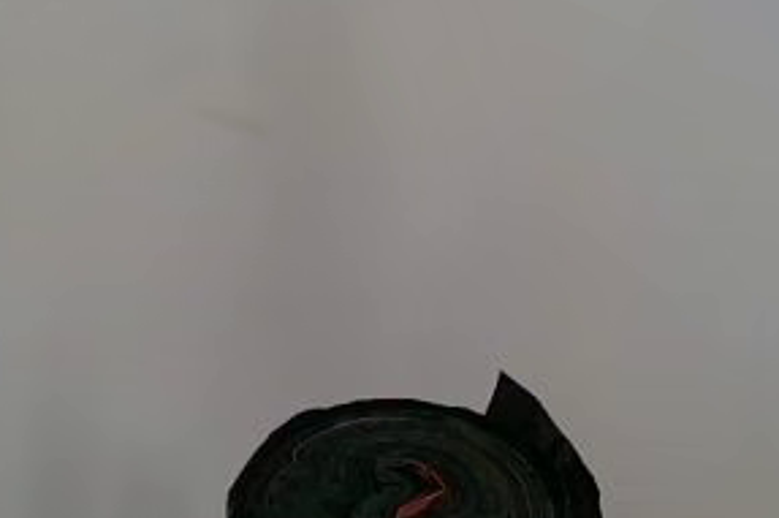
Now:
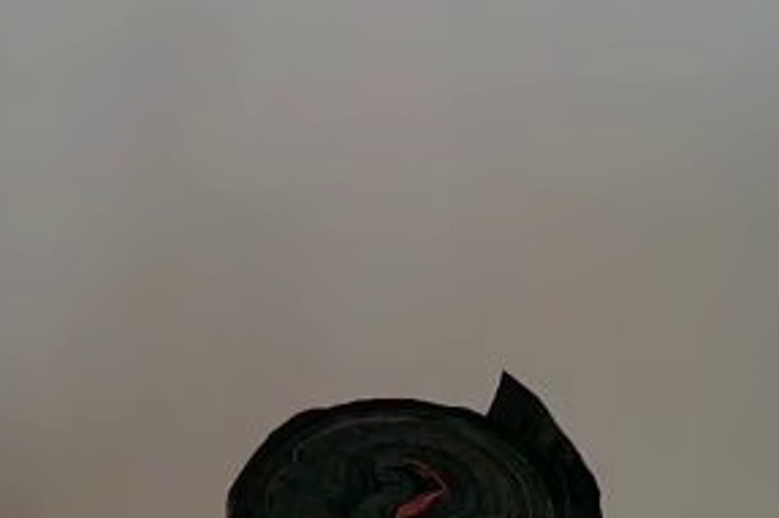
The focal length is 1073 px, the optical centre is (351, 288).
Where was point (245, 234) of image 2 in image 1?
out of view
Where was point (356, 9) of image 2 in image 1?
out of view
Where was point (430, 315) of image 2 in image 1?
out of view
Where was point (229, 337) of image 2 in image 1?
out of view
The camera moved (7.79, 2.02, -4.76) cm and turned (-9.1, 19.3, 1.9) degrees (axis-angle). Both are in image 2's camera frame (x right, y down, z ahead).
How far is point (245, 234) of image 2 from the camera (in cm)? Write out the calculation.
Same point in image 1: out of view, so can't triangulate
Depth ≈ 47.3 cm
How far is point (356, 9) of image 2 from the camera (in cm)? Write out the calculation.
Same point in image 1: out of view, so can't triangulate
Depth ≈ 43.5 cm
